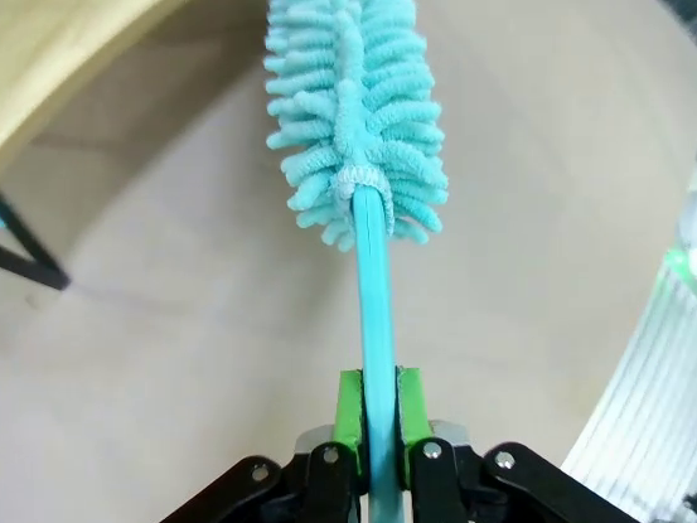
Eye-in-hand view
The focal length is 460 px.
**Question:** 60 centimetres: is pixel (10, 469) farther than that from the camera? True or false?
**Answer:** false

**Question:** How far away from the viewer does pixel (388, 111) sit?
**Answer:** 14.4 centimetres

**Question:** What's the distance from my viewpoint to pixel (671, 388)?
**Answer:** 54.6 centimetres

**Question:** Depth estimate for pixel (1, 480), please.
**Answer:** 23.9 centimetres

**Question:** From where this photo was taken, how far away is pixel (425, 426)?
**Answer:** 11.3 centimetres

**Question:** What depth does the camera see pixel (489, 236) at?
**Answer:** 35.6 centimetres

